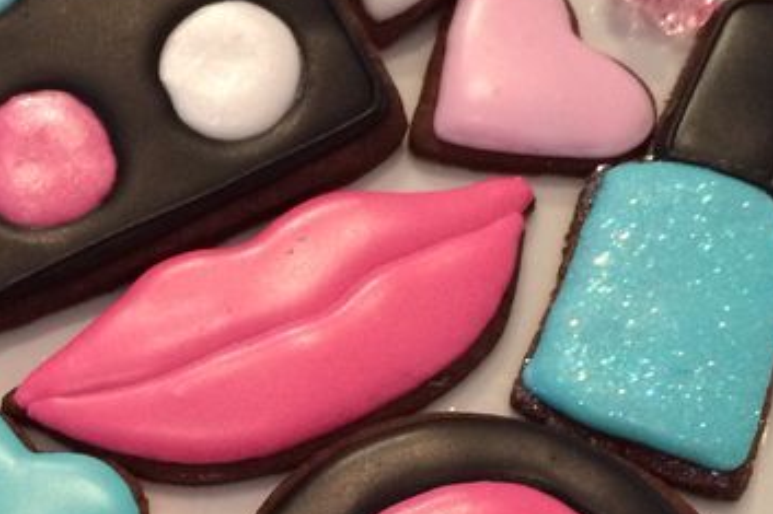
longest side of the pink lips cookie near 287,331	0.074 m
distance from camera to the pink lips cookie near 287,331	0.413 m
